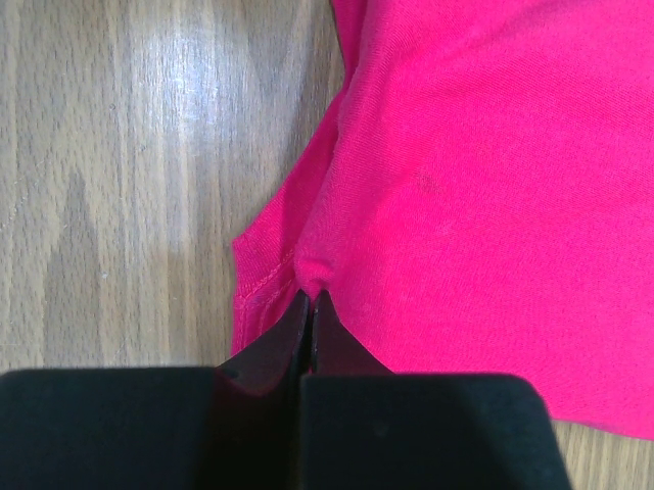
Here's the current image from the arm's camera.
Depth estimate for the spot at x=468, y=365, please. 16.1 cm
Depth estimate for the spot at x=610, y=184, please. 15.6 cm
Depth estimate for the spot at x=587, y=441, please. 20.5 cm
Depth estimate for the spot at x=527, y=106, please. 14.7 cm
Depth estimate for the spot at x=53, y=115, please. 13.2 cm
Depth estimate for the spot at x=445, y=153, please. 14.6 cm
